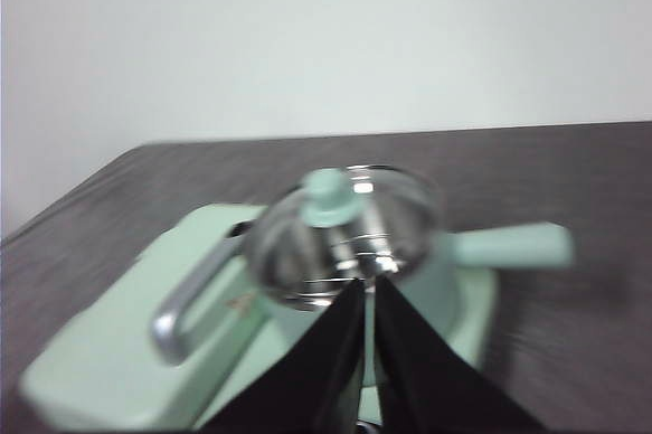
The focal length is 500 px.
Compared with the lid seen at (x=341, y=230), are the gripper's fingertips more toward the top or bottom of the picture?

bottom

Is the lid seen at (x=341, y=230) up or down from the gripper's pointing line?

down

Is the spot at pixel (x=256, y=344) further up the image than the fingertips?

no

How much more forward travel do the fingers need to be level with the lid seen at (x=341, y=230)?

22.5 centimetres

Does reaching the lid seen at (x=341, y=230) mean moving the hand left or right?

left

